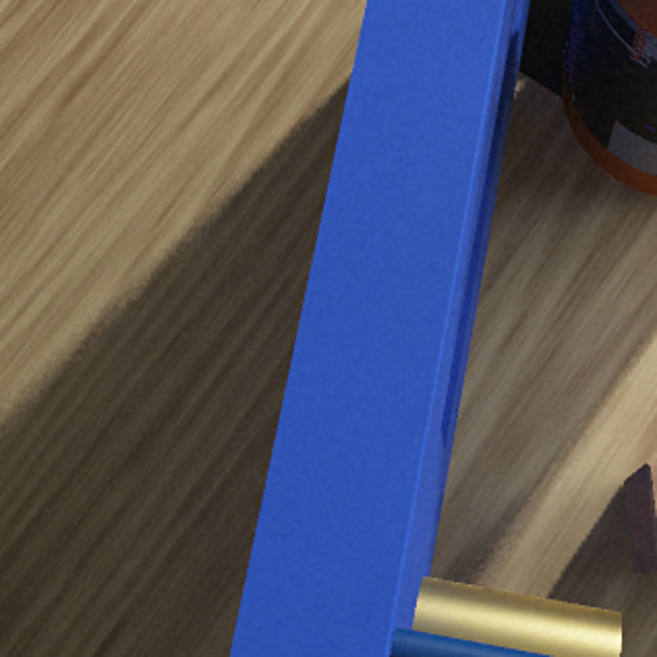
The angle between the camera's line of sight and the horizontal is 77°.
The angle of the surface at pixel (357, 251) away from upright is 90°.
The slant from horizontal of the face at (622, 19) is 90°.
